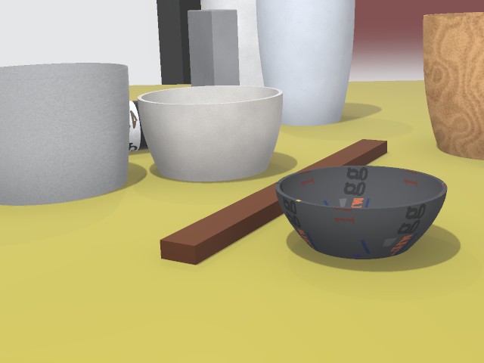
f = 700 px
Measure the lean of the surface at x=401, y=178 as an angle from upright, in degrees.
15
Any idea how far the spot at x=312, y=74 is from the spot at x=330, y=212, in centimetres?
37
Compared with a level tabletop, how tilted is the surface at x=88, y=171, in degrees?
83
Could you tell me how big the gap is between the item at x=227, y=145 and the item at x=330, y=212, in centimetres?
10
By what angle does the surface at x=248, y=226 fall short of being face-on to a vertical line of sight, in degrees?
90
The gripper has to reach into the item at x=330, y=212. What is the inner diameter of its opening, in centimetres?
8
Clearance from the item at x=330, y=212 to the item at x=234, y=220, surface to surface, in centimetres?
2
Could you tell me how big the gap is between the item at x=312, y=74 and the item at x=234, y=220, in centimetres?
12
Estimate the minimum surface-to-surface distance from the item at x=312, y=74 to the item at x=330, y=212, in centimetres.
29
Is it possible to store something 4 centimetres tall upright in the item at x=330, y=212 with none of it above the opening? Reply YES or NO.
NO
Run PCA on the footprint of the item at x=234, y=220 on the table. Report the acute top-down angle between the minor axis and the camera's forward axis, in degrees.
60
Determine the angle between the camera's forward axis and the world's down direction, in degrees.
76
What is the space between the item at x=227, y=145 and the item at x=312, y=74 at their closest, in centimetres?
12
